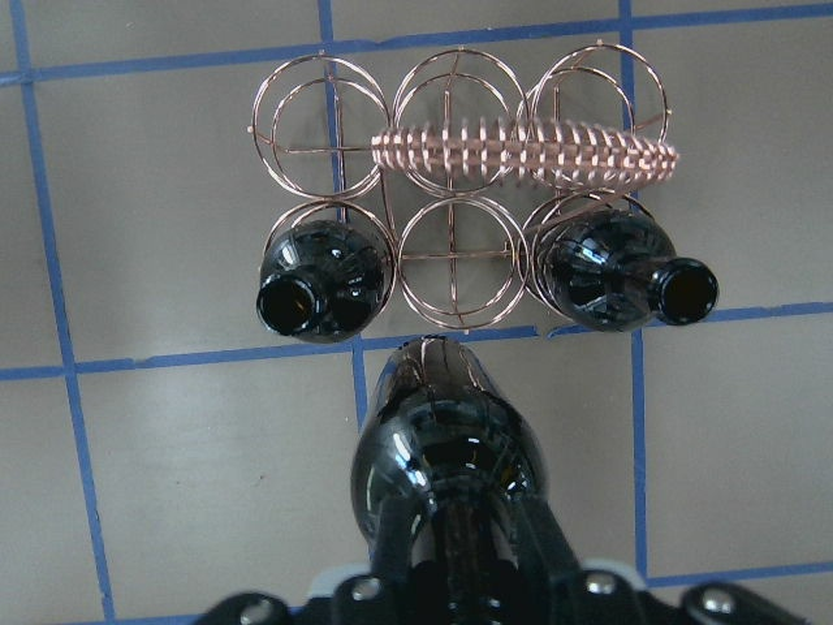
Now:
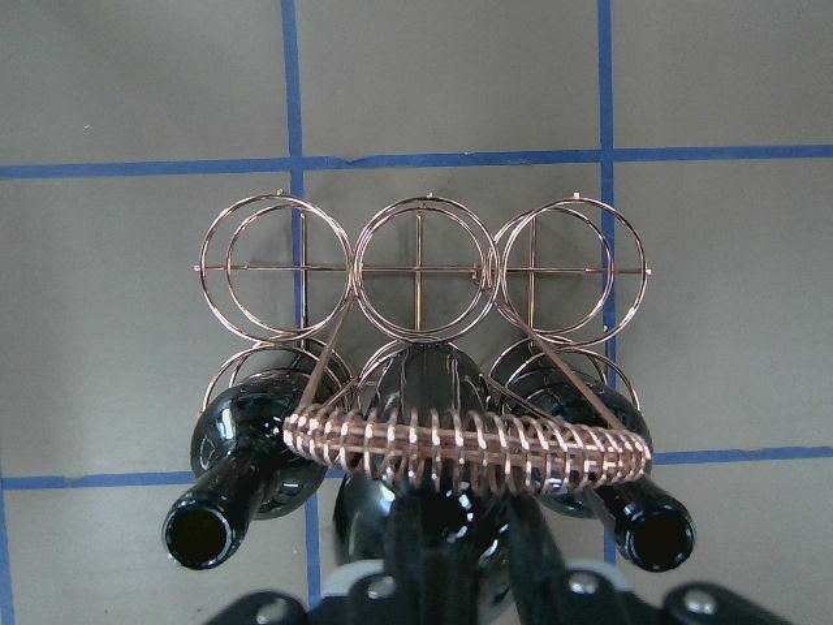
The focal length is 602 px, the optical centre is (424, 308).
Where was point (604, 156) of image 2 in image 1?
[623, 25]
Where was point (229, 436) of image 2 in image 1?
[295, 261]
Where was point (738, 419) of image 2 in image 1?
[759, 277]
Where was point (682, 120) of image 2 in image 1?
out of view
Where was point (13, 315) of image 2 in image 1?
[73, 210]
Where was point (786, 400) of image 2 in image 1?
[805, 256]
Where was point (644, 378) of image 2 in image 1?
hidden
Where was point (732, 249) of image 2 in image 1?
[749, 111]
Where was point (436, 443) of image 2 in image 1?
[503, 140]
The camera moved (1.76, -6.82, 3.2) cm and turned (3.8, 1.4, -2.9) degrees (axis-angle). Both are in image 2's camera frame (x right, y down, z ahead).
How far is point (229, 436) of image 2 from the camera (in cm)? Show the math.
Same point in image 1: (295, 261)
Lens distortion: small
Without the rotation = (295, 261) rotated by (-3.8, -1.4, 2.9) degrees = (282, 294)
Parallax in y = 294 - 436 = -142 px
Pixels from centre = 294 - 308 = -14 px
Depth = (focal length * move down - pixels from centre * move ahead) / parallax = (602 * (-6.82) - (-14) * 3.2) / (-142) = (-4105.64 - (-44.8)) / (-142) = -4060.84 / (-142) = 28.6 cm
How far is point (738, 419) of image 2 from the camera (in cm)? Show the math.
Same point in image 1: (759, 277)
Lens distortion: small
Without the rotation = (759, 277) rotated by (-3.8, -1.4, 2.9) degrees = (740, 333)
Parallax in y = 333 - 419 = -86 px
Pixels from centre = 333 - 308 = 25 px
Depth = (focal length * move down - pixels from centre * move ahead) / parallax = (602 * (-6.82) - 25 * 3.2) / (-86) = (-4105.64 - 80) / (-86) = -4185.64 / (-86) = 48.7 cm
